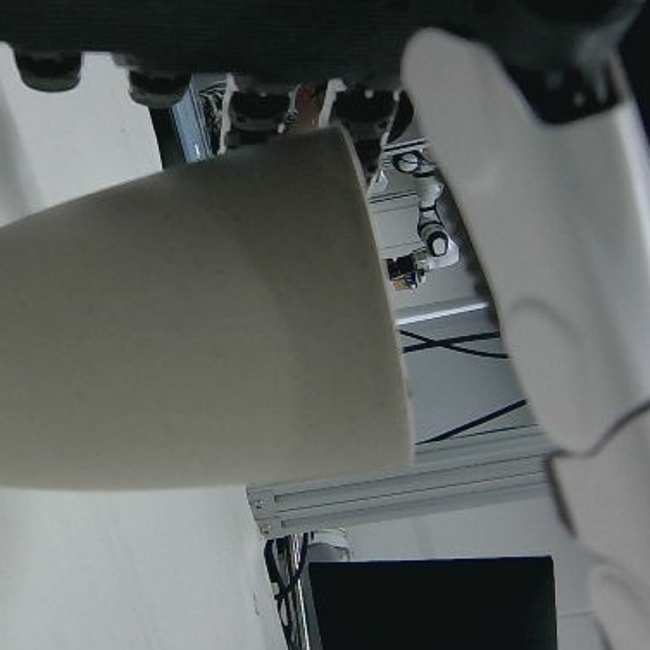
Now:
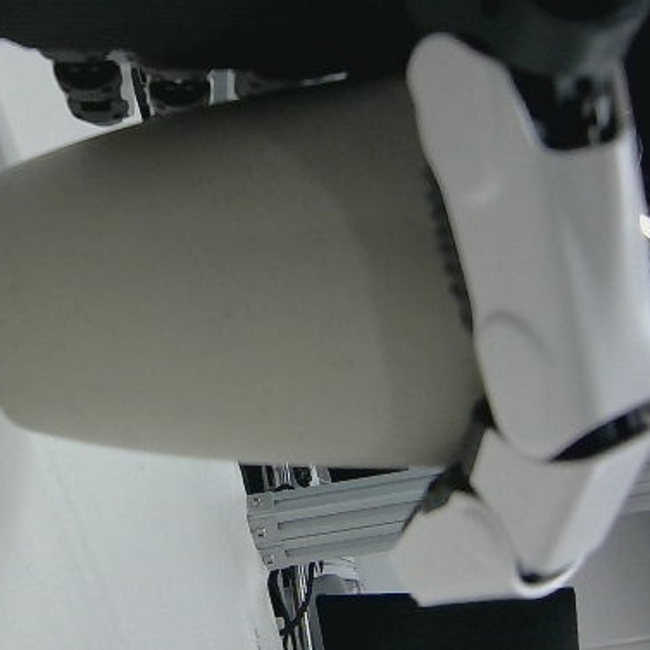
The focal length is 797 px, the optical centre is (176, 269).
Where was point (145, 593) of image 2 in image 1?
[163, 563]
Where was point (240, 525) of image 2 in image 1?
[240, 498]
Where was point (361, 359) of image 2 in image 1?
[364, 400]
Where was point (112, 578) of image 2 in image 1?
[138, 550]
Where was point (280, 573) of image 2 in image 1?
[275, 542]
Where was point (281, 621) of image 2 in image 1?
[276, 586]
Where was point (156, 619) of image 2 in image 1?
[172, 586]
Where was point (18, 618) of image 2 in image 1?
[70, 585]
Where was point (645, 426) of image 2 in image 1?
on the gripper
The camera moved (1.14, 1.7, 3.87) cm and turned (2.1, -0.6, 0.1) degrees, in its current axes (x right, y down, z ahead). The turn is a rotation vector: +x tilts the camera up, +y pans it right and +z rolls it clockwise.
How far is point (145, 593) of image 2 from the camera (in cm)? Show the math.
Same point in image 1: (163, 563)
Lens distortion: small
Corrected for the turn = (163, 563) rotated by (-2.1, 0.6, -0.1) degrees = (172, 597)
Disparity in x = 172 - 145 = 27 px
Pixels from centre = 172 - 176 = -4 px
Depth = (focal length × move right - pixels from centre × move ahead) / disparity = (797 × 1.14 - (-4) × 3.87) / 27 = (908.58 - (-15.48)) / 27 = 924.06 / 27 = 34.2 cm
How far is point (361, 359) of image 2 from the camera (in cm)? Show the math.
Same point in image 1: (364, 400)
Lens distortion: small
Corrected for the turn = (364, 400) rotated by (-2.1, 0.6, -0.1) degrees = (374, 430)
Disparity in y = 430 - 359 = 71 px
Pixels from centre = 430 - 269 = 161 px
Depth = (focal length × move down - pixels from centre × move ahead) / disparity = (797 × 1.7 - 161 × 3.87) / 71 = (1354.9 - 623.07) / 71 = 731.83 / 71 = 10.3 cm
